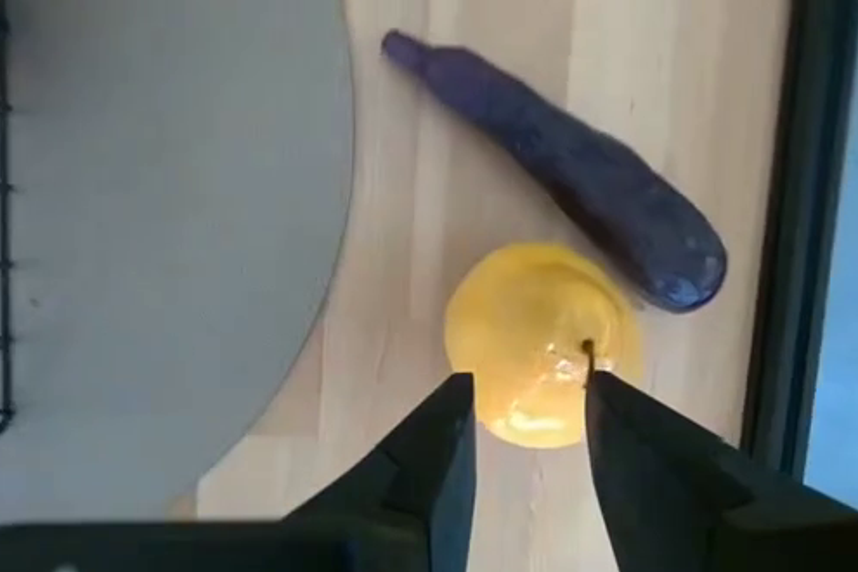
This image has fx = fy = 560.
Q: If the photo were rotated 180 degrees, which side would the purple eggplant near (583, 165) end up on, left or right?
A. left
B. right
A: A
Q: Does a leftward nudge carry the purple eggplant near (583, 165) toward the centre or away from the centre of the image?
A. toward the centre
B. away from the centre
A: A
